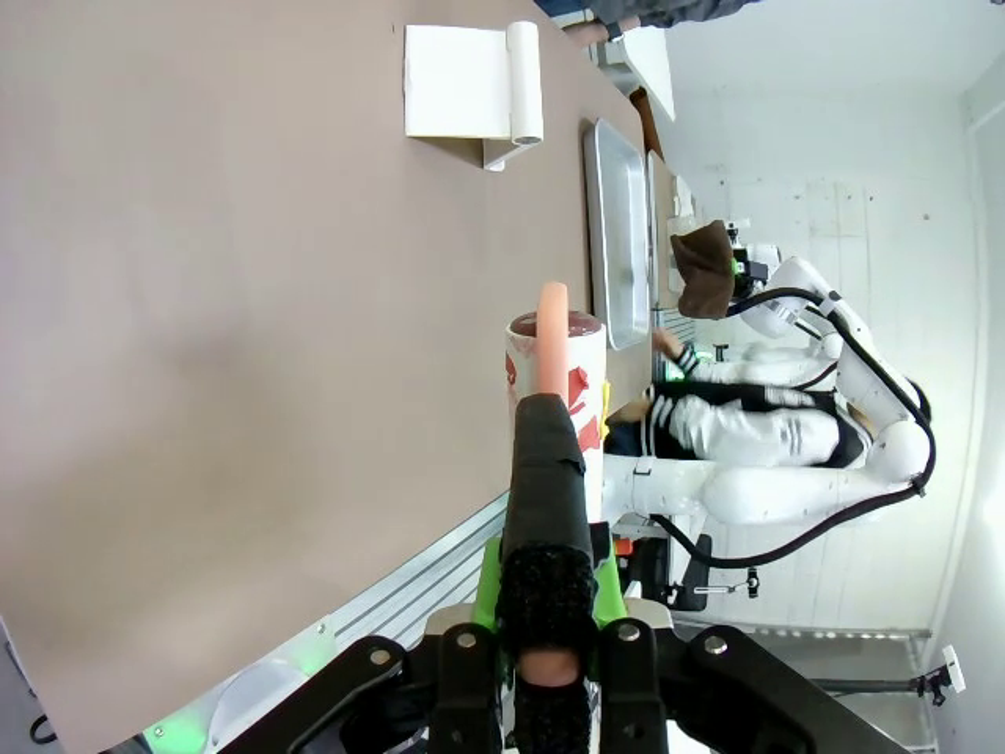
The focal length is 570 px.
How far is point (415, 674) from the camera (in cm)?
10.1
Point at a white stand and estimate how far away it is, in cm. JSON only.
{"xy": [473, 79], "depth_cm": 42.1}
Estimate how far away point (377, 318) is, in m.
0.402
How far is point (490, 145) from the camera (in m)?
0.518
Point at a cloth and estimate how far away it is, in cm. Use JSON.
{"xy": [702, 252], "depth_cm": 86.6}
